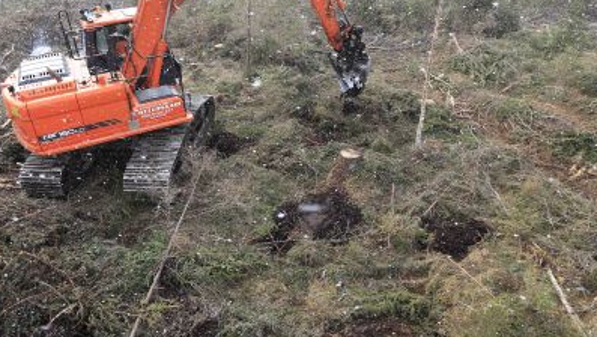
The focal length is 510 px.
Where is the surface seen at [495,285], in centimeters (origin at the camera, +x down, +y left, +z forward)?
(136, -230, 624)

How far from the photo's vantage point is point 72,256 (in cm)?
652

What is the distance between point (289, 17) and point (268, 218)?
8.33m

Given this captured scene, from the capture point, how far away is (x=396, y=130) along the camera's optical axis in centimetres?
1010

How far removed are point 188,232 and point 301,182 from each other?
85.3 inches

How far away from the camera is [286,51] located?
13.7 meters

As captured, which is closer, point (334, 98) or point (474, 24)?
point (334, 98)

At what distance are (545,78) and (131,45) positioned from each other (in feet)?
30.8

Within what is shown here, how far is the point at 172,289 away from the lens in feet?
20.8

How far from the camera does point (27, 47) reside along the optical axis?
14.2 meters

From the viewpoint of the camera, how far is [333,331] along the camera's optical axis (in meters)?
5.78

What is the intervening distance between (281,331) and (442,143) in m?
5.38

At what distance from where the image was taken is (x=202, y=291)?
6220 millimetres

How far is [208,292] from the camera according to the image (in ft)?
20.5

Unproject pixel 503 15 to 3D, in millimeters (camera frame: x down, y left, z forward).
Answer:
(-4598, -6126, 15884)

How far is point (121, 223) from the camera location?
7.51m

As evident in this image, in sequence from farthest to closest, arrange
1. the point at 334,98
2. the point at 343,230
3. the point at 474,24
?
the point at 474,24
the point at 334,98
the point at 343,230

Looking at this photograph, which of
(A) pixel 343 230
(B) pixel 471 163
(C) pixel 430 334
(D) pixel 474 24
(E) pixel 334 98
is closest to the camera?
(C) pixel 430 334

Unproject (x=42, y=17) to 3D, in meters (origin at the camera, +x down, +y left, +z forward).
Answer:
(-5.02, 8.49, 16.44)

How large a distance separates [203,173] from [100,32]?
279cm

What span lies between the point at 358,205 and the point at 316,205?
2.10ft

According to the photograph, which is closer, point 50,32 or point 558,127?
point 558,127

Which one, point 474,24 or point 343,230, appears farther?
point 474,24
